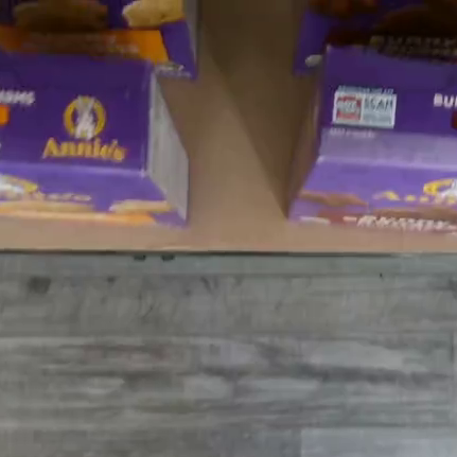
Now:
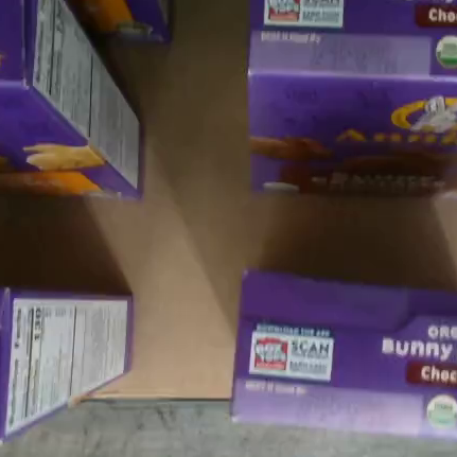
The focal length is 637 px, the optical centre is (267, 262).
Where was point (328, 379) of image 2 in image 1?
[392, 126]
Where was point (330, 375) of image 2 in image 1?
[393, 124]
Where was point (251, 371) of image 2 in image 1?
[334, 121]
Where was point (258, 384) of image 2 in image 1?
[339, 130]
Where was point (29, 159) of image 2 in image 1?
[122, 10]
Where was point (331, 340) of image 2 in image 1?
[394, 97]
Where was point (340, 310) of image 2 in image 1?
[401, 75]
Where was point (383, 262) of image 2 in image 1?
hidden
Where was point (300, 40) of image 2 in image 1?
out of view
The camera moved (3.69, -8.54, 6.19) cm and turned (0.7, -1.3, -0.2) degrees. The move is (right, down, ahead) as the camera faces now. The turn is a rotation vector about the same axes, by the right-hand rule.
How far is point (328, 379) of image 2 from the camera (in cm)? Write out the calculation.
Same point in image 1: (392, 126)
Lens distortion: small
Corrected for the turn = (392, 126) rotated by (-0.7, 1.3, 0.2) degrees = (407, 134)
Shift in y = 134 − 379 = -245 px
Pixels from centre = 134 − 262 = -128 px
Depth = (focal length × move down − pixels from centre × move ahead) / shift = (637 × (-8.54) − (-128) × 6.19) / (-245) = (-5439.98 − (-792.32)) / (-245) = -4647.66 / (-245) = 19.0 cm
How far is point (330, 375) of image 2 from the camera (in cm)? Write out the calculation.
Same point in image 1: (393, 124)
Lens distortion: small
Corrected for the turn = (393, 124) rotated by (-0.7, 1.3, 0.2) degrees = (408, 132)
Shift in y = 132 − 375 = -243 px
Pixels from centre = 132 − 262 = -130 px
Depth = (focal length × move down − pixels from centre × move ahead) / shift = (637 × (-8.54) − (-130) × 6.19) / (-243) = (-5439.98 − (-804.7)) / (-243) = -4635.28 / (-243) = 19.1 cm
